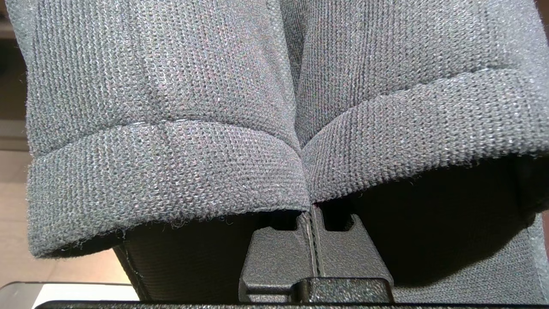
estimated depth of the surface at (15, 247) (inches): 29.1
